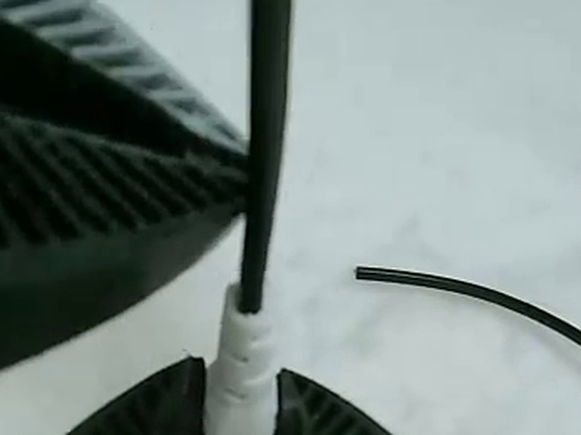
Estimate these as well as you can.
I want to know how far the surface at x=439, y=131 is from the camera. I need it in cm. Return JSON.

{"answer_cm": 32.3}

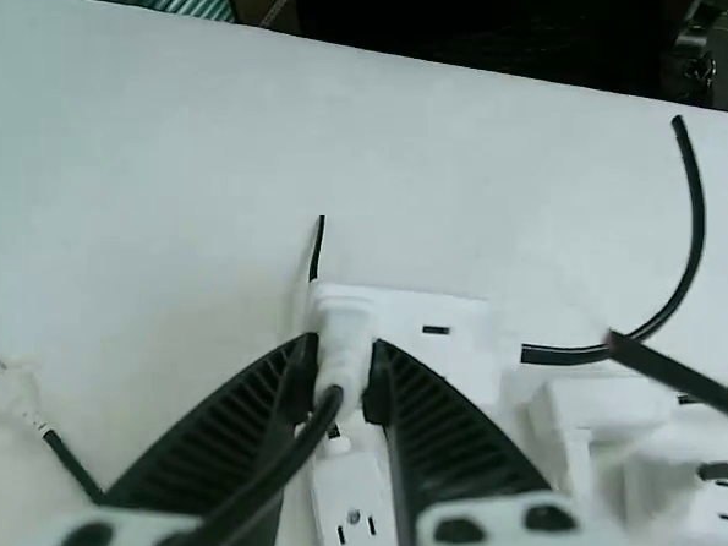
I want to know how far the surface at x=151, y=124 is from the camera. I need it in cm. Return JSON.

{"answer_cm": 37.4}

